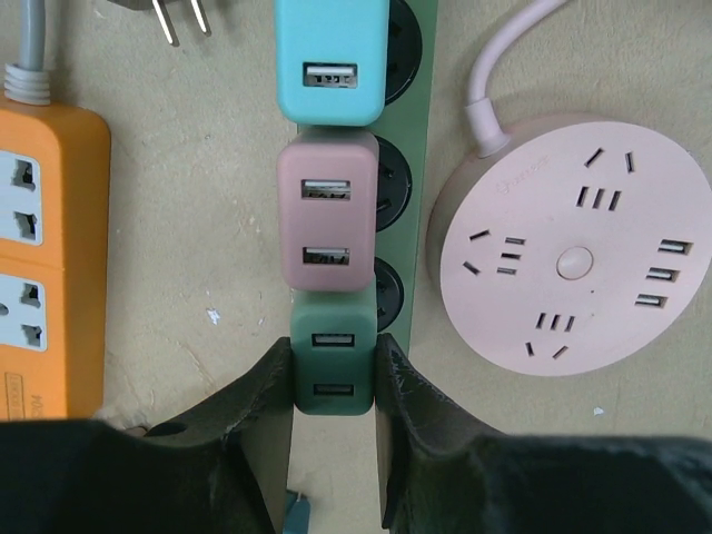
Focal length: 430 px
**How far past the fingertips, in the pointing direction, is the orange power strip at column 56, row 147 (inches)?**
2.0

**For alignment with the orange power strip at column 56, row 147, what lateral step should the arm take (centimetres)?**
9.7 left

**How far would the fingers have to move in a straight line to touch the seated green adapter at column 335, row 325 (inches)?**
1.1

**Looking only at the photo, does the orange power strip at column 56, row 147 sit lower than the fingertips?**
no

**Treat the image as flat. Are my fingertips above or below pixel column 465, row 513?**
above

